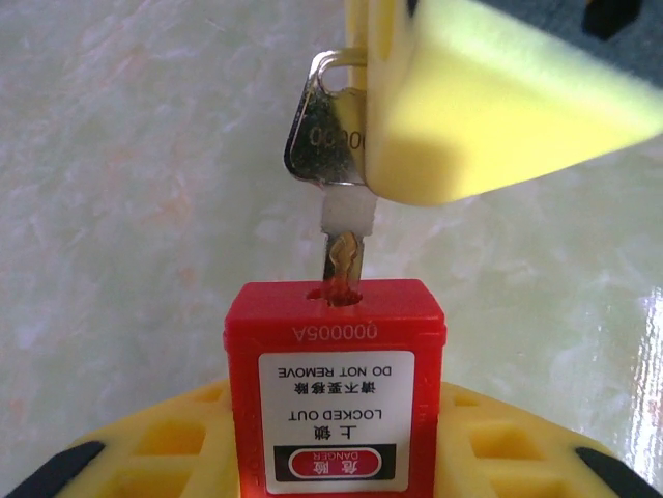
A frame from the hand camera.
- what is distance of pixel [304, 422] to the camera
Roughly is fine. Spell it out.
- Three inches
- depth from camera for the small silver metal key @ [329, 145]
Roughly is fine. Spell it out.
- Three inches
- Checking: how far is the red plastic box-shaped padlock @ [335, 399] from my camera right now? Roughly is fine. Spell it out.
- Three inches
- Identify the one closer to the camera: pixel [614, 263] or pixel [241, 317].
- Pixel [241, 317]
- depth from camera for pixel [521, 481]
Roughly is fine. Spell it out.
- Two inches
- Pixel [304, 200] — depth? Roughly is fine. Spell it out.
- Ten inches
